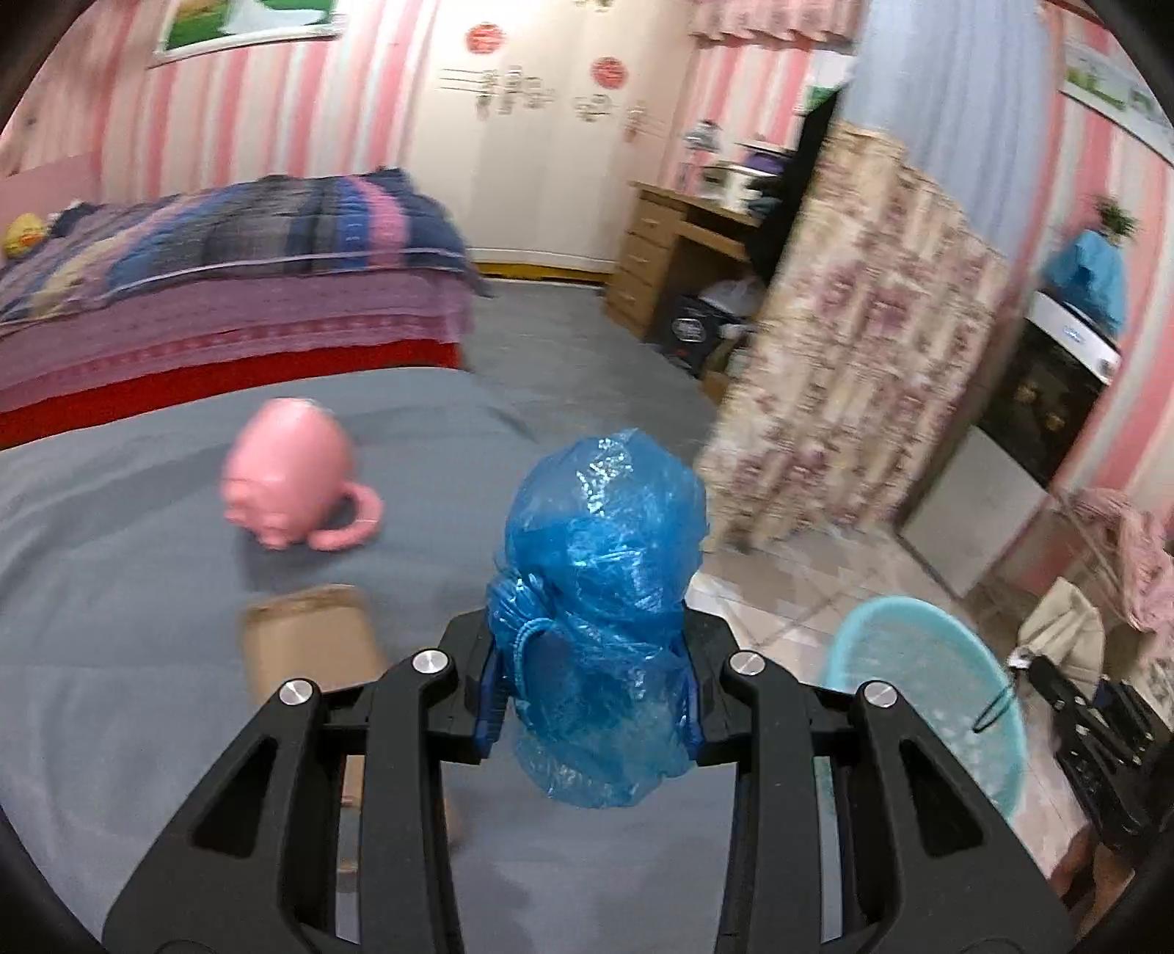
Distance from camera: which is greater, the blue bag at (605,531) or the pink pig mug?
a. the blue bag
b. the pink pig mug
b
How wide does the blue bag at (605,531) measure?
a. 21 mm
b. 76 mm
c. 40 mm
c
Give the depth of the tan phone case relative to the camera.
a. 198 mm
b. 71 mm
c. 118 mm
a
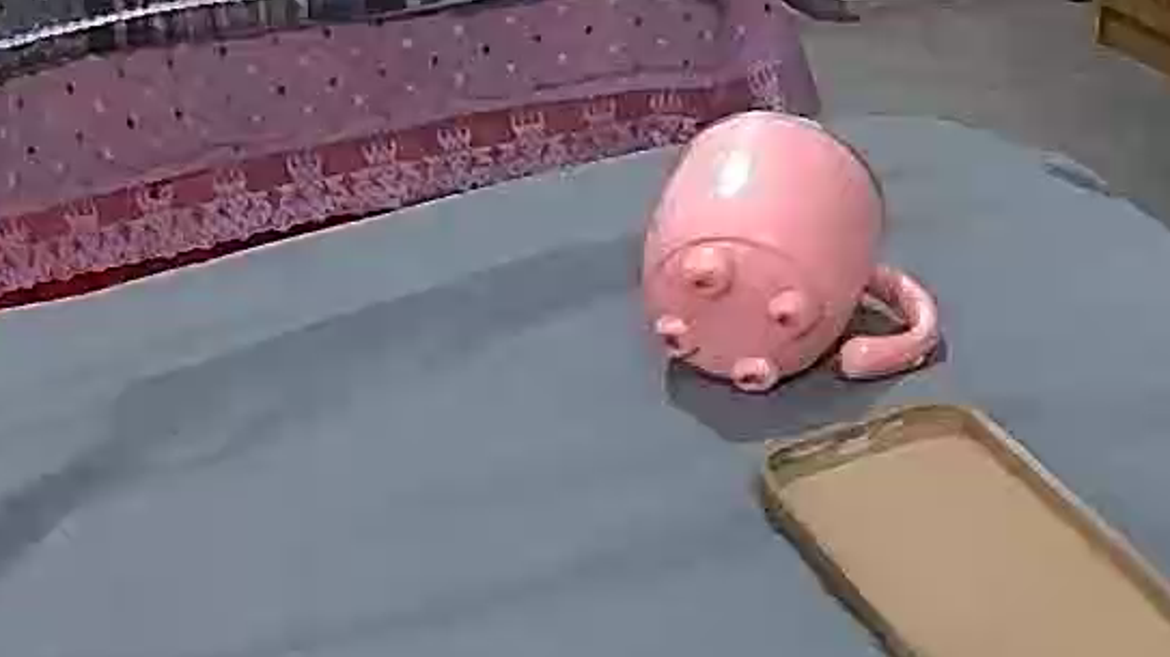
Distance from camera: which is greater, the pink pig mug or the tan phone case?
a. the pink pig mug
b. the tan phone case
a
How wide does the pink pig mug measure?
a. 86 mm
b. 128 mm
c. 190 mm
a
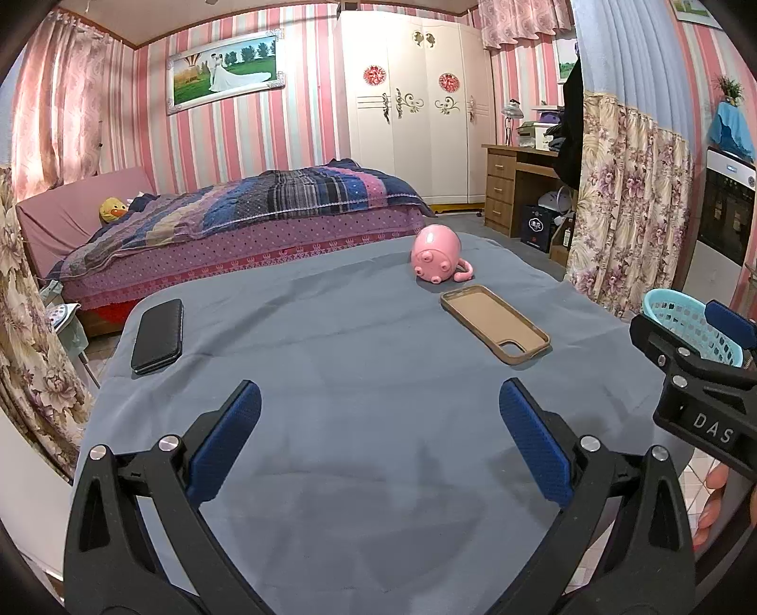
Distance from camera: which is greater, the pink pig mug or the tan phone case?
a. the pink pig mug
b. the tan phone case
a
